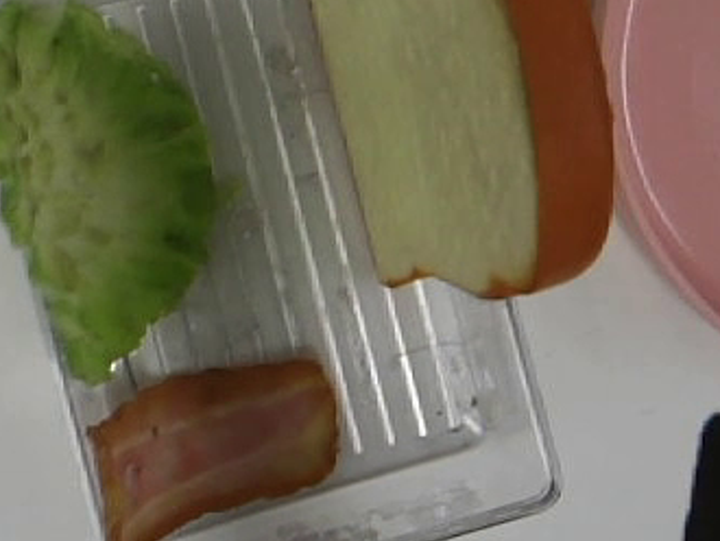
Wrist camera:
Taking depth into account, what's the distance between pixel (99, 9) and pixel (201, 302)? A rough figure will do. Answer in a sentence.
=> distance from pixel (99, 9) to pixel (201, 302) is roughly 4 inches
How far off is pixel (273, 317) from whoever took this picture? A rough figure will do. Answer in a sentence.
=> Seen from the camera, pixel (273, 317) lies at a depth of 14 inches.
Check: pixel (201, 302) nearer than 20 inches to camera?
=> Yes.
How much more depth does pixel (27, 507) have than pixel (520, 201)? A rough figure will do. Answer in a sentence.
=> The extra depth of pixel (27, 507) over pixel (520, 201) is 4 inches.
camera to pixel (258, 227) distance pls
A rough figure will do. Answer in a sentence.
=> In this image, the depth of pixel (258, 227) is roughly 14 inches.
Pixel (369, 134) — depth? A rough figure will do. Answer in a sentence.
=> The camera is separated from pixel (369, 134) by 13 inches.
How far into the scene is pixel (99, 9), counting from the camera? A rough figure will do. Answer in a sentence.
=> The camera sees pixel (99, 9) at a depth of 13 inches.
How far apart are pixel (27, 507) and pixel (258, 227) in real space, point to point? A rough figure will do. Answer in a sentence.
=> The distance from pixel (27, 507) to pixel (258, 227) is 5 inches.
